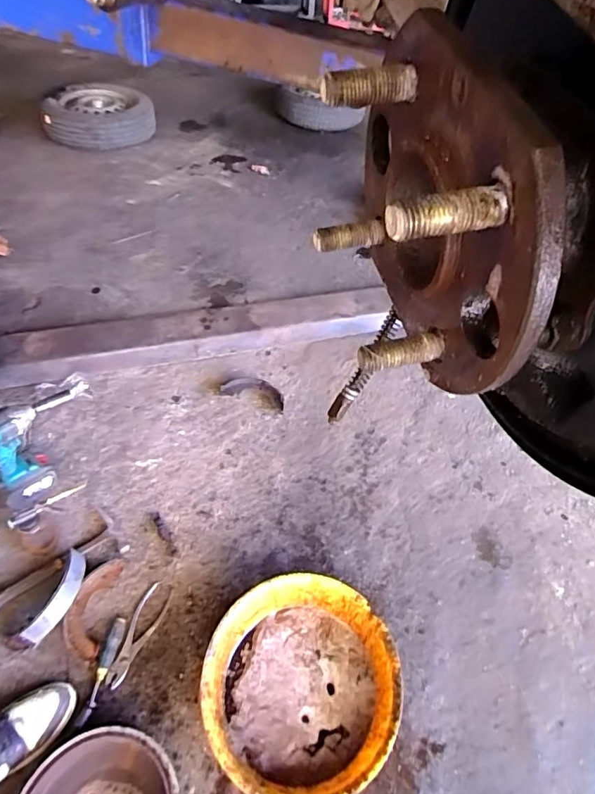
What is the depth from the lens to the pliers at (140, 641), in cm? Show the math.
Opposite edges: (169, 586), (107, 690)
Physical span across the line of sight: about 24.5 cm
Apparent span = sqrt((169 - 107)^2 + (690 - 586)^2) = 121 px
Focal length: about 490 px
Distance from the camera = focal length * physical span / apparent span = 490 * 24.5 / 121 = 99.2 cm
